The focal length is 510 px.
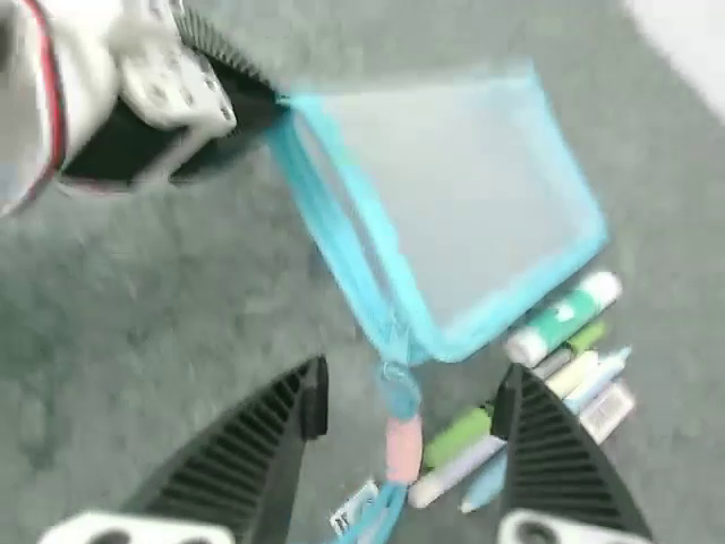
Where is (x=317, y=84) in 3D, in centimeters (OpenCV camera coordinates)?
(-3.3, -11.2, 30.5)

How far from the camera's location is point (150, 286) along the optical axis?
252 mm

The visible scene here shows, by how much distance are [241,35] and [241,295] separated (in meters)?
0.16

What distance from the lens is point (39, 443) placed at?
0.736 ft

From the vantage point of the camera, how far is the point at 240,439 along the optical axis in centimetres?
9.6

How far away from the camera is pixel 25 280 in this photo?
24.0cm

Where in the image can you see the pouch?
[453, 193]

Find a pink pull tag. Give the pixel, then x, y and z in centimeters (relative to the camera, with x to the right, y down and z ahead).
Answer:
(399,445), at (1.3, 8.8, 26.1)

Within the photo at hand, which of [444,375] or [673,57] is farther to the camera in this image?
[673,57]

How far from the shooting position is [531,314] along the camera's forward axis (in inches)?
11.90

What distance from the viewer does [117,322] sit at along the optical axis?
24.5 centimetres

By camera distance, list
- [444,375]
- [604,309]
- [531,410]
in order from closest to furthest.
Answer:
[531,410]
[444,375]
[604,309]

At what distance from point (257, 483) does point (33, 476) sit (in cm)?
19.3

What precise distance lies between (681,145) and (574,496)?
369mm

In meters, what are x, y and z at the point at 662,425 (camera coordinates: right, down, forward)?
(0.170, 0.090, 0.302)

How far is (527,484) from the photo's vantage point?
84 mm

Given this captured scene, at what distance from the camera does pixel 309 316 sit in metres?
0.27

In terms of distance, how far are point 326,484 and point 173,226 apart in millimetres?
150

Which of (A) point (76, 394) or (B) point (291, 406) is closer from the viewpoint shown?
(B) point (291, 406)
